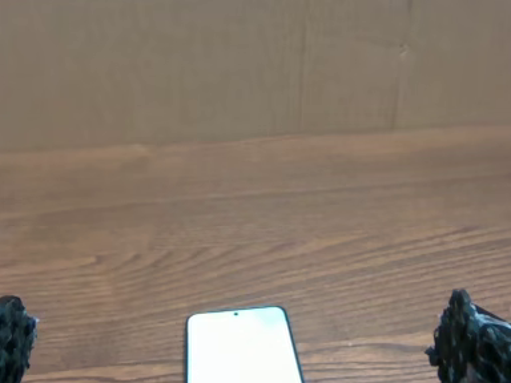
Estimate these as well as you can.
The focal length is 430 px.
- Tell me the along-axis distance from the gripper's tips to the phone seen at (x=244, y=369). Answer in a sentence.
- Moving straight along its axis, the tool tip reaches the level of the phone seen at (x=244, y=369) after 12.6 cm.
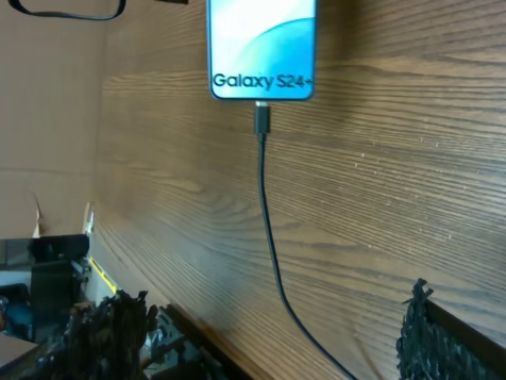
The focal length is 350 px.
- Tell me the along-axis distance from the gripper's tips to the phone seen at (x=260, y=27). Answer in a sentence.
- Moving straight along its axis, the tool tip reaches the level of the phone seen at (x=260, y=27) after 19.5 cm.
